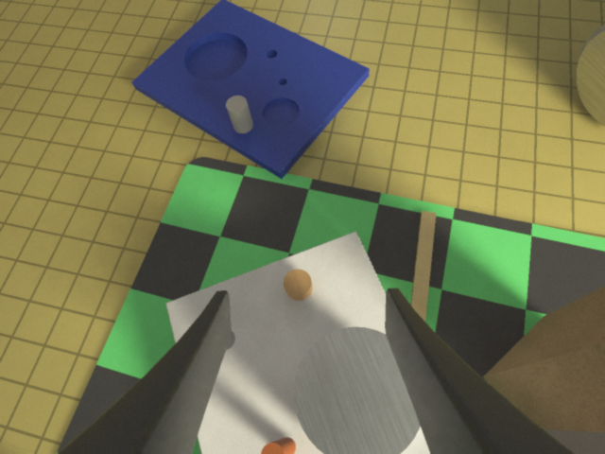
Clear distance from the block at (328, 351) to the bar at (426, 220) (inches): 0.3
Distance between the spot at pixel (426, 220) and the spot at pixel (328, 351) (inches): 5.2
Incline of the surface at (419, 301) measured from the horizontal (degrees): 0
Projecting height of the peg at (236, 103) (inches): 0.9
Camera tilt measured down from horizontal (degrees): 65
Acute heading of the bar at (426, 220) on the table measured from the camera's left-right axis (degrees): 78
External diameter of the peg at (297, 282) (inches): 0.6
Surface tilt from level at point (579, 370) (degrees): 90
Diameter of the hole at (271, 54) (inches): 0.4
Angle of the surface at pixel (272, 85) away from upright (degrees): 90
